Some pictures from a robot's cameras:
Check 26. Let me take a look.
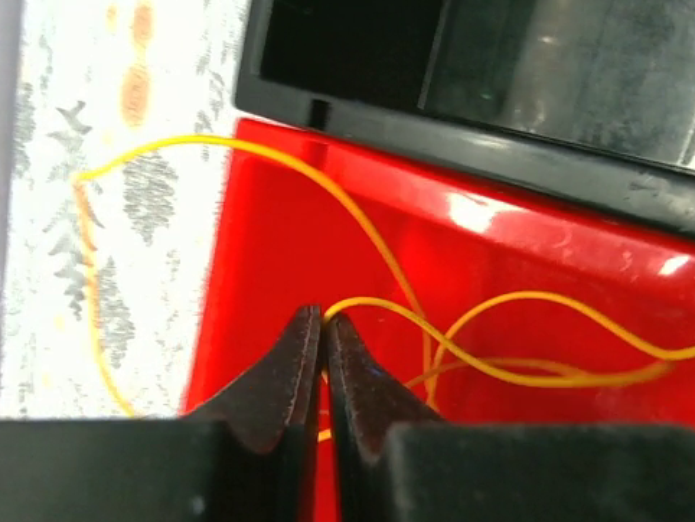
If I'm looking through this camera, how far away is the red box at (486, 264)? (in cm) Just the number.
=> 19.0
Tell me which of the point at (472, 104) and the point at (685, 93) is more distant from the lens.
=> point at (472, 104)
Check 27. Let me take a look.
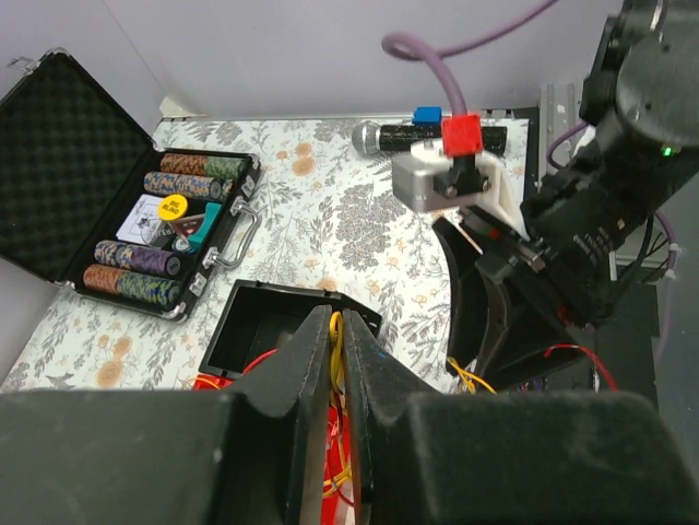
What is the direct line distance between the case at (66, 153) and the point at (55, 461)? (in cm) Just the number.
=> 76.1
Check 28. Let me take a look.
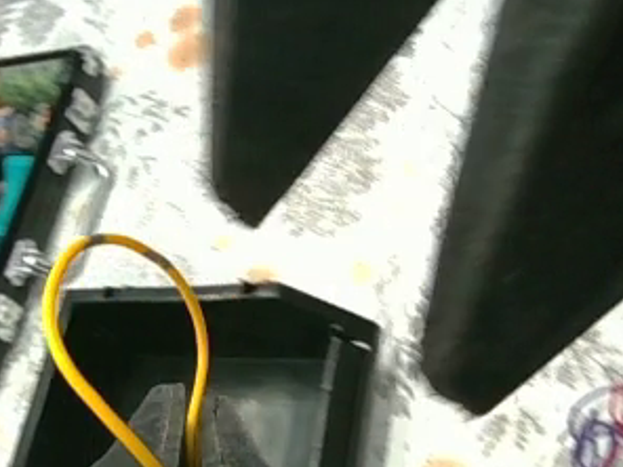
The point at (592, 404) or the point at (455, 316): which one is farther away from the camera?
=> point at (592, 404)
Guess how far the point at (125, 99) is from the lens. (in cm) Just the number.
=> 66.9
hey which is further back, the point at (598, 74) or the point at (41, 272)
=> point at (41, 272)
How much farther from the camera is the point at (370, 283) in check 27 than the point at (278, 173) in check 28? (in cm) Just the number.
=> 43.0
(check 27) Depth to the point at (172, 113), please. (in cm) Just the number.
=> 91.6
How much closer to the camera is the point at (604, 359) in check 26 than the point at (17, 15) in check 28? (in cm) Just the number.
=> 62.4
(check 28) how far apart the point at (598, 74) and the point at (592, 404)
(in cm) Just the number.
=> 37.9
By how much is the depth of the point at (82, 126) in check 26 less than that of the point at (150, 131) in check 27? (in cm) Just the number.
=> 50.3
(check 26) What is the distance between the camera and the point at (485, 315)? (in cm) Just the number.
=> 19.3
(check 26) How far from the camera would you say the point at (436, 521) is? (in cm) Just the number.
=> 3.1
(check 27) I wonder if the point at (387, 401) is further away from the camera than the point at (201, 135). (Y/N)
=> N
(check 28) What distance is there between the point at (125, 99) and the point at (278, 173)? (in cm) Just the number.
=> 55.4
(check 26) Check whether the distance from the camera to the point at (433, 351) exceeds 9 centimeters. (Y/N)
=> Y
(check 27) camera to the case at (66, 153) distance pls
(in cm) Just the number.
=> 65.0
